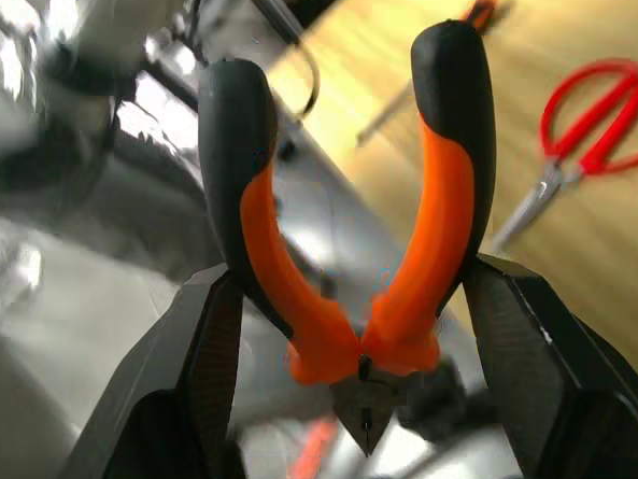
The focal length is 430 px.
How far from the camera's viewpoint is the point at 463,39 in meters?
0.073

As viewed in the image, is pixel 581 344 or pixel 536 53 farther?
pixel 536 53

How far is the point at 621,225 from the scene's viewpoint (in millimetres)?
256

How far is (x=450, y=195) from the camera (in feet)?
0.248

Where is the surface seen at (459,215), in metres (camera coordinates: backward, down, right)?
(-0.076, -0.004, 0.025)

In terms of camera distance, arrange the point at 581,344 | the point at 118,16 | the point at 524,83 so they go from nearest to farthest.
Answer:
1. the point at 581,344
2. the point at 118,16
3. the point at 524,83

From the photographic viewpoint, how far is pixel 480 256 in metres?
0.088

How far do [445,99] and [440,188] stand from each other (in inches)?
0.61

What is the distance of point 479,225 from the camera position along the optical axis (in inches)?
3.11

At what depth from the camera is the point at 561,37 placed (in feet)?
1.142

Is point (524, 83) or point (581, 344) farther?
point (524, 83)

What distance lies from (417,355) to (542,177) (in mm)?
253

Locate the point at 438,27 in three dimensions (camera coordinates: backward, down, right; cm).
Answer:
(-7.5, -3.8, 2.1)

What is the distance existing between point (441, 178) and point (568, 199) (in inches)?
9.94

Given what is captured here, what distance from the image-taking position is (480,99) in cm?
7.4

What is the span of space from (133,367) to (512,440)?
0.215 ft

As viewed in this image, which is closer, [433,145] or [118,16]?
[433,145]

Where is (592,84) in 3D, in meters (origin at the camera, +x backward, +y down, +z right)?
(-0.308, -0.114, 0.201)

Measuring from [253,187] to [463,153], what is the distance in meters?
0.037

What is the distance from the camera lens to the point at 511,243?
293 mm

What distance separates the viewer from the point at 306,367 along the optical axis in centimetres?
9.7

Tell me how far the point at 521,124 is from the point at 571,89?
0.136 ft

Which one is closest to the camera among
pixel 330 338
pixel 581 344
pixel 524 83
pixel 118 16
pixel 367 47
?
pixel 581 344
